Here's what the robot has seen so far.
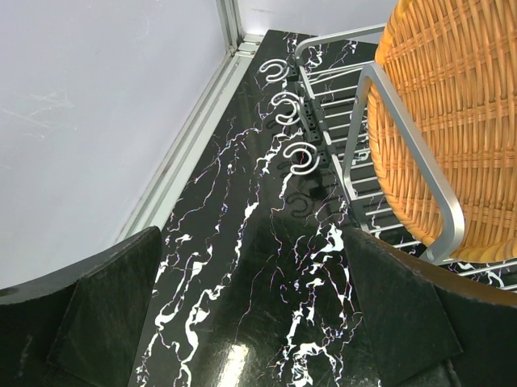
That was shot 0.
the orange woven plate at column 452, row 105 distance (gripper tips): 15 cm
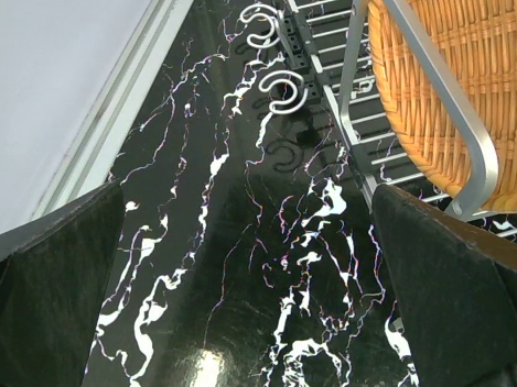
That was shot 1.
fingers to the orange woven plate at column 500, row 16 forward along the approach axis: 8 cm
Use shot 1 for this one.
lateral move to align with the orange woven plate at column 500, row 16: right by 11 cm
